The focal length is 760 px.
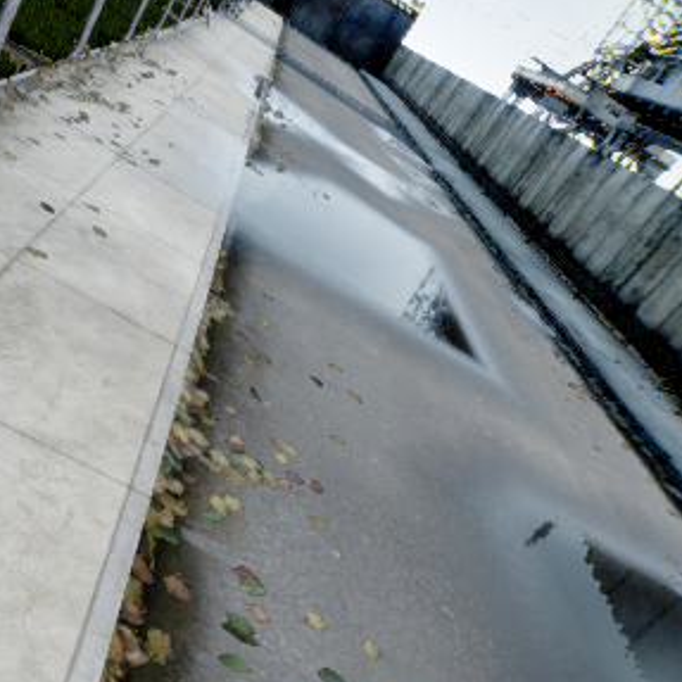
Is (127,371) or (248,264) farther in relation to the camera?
(248,264)

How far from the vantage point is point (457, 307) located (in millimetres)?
13298

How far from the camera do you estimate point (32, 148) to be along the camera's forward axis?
7.31m

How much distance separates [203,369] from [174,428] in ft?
3.52

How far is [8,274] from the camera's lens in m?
5.10

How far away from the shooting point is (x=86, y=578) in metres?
3.34

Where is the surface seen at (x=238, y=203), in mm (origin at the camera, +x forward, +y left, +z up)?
(10811, 1508, 1961)

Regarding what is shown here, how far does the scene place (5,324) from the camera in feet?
15.1

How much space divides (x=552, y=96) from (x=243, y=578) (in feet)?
193

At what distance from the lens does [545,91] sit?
196 ft

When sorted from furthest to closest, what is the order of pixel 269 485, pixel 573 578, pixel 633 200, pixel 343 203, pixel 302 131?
1. pixel 633 200
2. pixel 302 131
3. pixel 343 203
4. pixel 573 578
5. pixel 269 485

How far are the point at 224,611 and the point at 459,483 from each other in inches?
145

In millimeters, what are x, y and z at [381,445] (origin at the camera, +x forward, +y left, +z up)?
(6940, -326, -949)

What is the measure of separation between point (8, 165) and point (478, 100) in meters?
37.8

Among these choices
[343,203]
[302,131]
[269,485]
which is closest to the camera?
[269,485]

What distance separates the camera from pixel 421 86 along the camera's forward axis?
2188 inches

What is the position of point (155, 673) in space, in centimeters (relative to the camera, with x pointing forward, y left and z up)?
(341, 87, -155)

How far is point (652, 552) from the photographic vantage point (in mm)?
8832

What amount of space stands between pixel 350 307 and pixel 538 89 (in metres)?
57.5

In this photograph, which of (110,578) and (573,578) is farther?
(573,578)

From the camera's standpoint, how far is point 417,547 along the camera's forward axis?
19.1 feet

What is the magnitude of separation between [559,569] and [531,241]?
21.0 metres

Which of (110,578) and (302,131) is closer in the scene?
(110,578)
